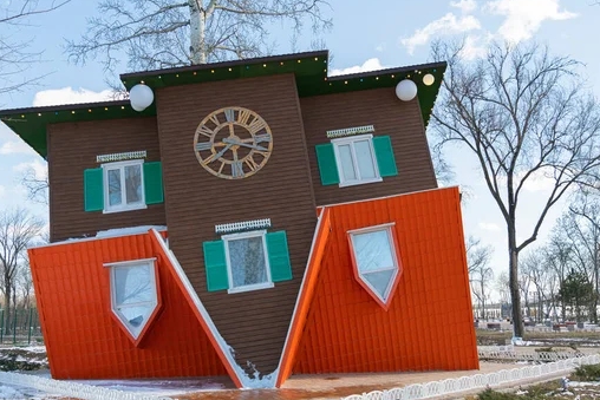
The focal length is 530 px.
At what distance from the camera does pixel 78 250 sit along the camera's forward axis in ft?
39.5

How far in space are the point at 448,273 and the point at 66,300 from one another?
8674 mm

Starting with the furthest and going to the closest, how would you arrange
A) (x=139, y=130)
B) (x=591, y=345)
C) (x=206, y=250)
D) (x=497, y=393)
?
(x=591, y=345) > (x=139, y=130) > (x=206, y=250) > (x=497, y=393)

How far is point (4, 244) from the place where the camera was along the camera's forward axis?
42426 mm

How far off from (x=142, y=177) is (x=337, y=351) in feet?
20.7

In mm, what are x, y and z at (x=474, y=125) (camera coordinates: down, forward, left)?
(-3584, 25200, -8387)

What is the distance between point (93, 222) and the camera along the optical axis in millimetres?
12818

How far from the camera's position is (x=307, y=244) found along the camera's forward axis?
11.3 meters

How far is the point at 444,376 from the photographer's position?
10981 mm

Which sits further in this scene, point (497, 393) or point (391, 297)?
point (391, 297)

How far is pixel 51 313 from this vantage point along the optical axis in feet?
39.8

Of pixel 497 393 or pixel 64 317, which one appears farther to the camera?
pixel 64 317

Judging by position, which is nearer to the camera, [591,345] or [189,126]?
[189,126]

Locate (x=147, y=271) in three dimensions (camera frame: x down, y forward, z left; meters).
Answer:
(1.65, 12.16, 3.49)

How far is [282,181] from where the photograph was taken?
11.6m

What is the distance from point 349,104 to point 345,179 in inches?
79.0

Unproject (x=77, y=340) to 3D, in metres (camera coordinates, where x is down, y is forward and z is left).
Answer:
(3.22, 12.22, 5.10)

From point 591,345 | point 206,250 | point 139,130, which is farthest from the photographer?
point 591,345

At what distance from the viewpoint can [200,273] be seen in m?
11.1

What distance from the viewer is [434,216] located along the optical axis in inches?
463

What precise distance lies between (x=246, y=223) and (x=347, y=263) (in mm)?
2452

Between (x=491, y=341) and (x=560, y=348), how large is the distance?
690 centimetres

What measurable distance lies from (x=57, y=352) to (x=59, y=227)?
289 cm
